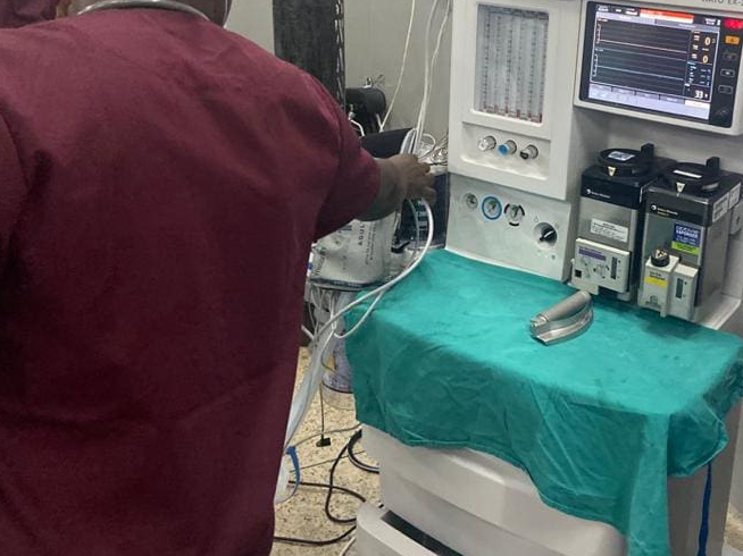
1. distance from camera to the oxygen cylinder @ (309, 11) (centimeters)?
The camera is 275.5 cm from the oxygen cylinder @ (309, 11).
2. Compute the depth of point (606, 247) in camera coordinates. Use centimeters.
Around 193.7 cm.
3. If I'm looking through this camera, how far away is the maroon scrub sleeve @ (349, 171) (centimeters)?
Its depth is about 169.2 cm.
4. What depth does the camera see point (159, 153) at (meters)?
Approximately 1.385 m.
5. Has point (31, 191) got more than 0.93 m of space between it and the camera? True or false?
True.
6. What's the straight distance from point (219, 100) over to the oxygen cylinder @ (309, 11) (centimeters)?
~134.0 cm
